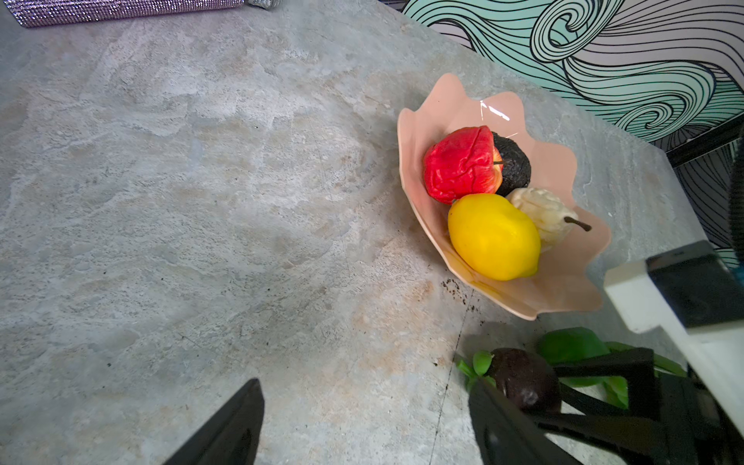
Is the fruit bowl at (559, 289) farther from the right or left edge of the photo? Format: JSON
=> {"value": "left"}
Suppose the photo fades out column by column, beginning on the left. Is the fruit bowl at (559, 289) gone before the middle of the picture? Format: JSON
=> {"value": "no"}
